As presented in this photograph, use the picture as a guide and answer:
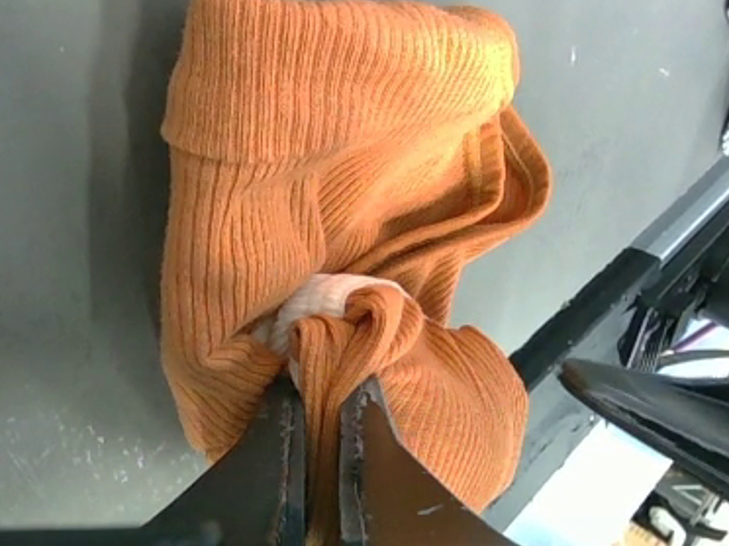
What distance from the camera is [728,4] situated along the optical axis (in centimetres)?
28.7

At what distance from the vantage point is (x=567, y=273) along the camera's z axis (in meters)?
0.296

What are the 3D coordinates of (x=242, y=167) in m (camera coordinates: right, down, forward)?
(-0.016, -0.014, 0.101)

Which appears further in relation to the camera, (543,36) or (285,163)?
(543,36)

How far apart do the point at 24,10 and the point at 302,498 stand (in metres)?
0.066

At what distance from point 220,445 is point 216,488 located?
4.4 cm

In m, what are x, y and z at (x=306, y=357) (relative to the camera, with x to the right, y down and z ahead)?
(-0.010, 0.014, 0.125)

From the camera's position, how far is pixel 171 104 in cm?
9.8

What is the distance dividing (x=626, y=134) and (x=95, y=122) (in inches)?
8.35

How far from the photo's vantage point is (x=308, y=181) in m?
0.122

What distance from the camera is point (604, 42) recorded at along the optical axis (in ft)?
0.719

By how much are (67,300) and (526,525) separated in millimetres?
365

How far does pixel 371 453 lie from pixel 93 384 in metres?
0.052

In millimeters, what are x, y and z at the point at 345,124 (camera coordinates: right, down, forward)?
(-3, -20, 106)

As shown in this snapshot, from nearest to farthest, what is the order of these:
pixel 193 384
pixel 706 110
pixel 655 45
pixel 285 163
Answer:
1. pixel 285 163
2. pixel 193 384
3. pixel 655 45
4. pixel 706 110

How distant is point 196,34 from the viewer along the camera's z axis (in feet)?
0.303

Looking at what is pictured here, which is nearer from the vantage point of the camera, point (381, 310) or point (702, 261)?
point (381, 310)

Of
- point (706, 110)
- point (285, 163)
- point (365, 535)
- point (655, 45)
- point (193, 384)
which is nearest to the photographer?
point (365, 535)

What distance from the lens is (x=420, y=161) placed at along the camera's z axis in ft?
0.493

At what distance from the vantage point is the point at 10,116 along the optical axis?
9.2cm

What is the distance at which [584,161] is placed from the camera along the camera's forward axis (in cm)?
25.3

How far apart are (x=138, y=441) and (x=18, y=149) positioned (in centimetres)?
6.7

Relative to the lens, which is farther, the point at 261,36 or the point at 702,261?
the point at 702,261
